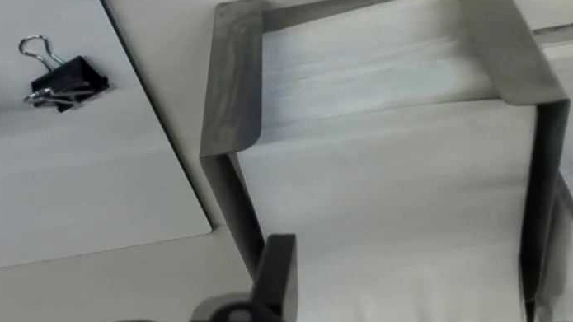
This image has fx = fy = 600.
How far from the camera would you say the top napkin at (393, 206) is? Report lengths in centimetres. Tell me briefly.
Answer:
Depth: 26.7 centimetres.
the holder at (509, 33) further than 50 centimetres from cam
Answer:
No.
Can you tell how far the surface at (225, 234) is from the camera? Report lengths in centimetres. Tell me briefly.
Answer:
41.8 centimetres, roughly.
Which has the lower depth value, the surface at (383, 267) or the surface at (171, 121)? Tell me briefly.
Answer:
The surface at (383, 267) is in front.
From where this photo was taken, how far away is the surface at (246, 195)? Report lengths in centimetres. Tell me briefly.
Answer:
Depth: 25.4 centimetres.
